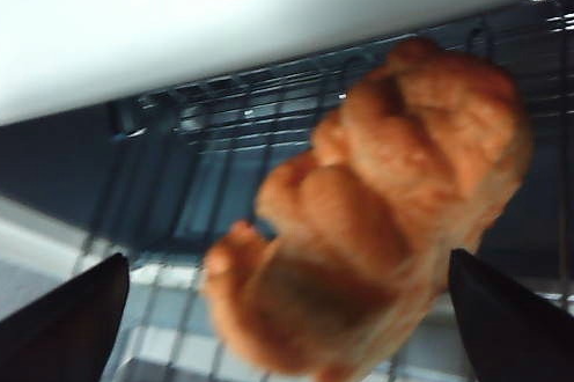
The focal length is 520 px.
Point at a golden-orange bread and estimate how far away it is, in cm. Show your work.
Position in the image: (413, 167)
Endpoints: (254, 363), (489, 63)
Size in pixels = √((489 − 254)² + (363 − 63)²) = 381 px
True size ≈ 9.8 cm
Distance from the camera = focal length × true size / size in pixels = 520 × 9.8 / 381 = 13.4 cm
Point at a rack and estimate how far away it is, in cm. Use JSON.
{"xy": [211, 136], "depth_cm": 32.4}
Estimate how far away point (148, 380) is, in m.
0.31
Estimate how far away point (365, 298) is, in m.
0.13
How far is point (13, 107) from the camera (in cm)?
9.2
